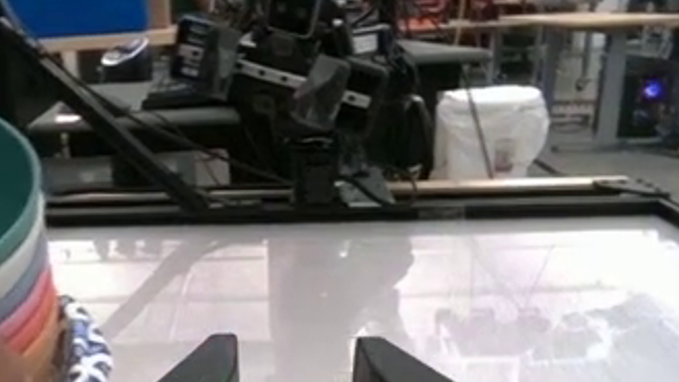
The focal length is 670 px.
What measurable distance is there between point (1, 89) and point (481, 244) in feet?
1.781

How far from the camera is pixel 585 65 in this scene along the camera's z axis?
5190 millimetres

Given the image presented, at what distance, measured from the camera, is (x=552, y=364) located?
487 millimetres

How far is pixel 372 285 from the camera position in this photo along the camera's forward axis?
1.985 ft

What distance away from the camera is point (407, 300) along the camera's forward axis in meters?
0.580

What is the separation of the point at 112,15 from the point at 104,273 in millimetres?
1938

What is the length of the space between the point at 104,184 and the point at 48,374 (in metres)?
0.616

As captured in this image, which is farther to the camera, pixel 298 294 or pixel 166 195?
pixel 166 195

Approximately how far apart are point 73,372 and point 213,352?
0.801 feet

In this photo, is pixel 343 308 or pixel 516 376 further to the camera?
pixel 343 308

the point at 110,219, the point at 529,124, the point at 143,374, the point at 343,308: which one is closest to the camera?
the point at 143,374

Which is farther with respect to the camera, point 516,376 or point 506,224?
point 506,224

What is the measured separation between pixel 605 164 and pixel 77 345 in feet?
13.678

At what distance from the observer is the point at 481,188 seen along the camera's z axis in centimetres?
86.5

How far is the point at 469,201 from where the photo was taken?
830 mm

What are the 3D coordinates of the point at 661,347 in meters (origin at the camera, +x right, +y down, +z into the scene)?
(0.228, 0.115, 0.512)

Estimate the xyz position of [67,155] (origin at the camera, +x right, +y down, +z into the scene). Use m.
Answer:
(-0.414, -0.055, 0.967)

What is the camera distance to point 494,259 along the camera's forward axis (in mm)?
666

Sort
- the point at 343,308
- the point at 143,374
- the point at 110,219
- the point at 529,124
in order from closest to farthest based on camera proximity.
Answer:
the point at 143,374 < the point at 343,308 < the point at 110,219 < the point at 529,124

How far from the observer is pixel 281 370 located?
0.463 m

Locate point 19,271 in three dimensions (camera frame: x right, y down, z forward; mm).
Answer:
(-136, 34, 264)

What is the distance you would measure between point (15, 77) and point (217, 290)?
0.362m

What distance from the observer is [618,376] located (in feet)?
1.551
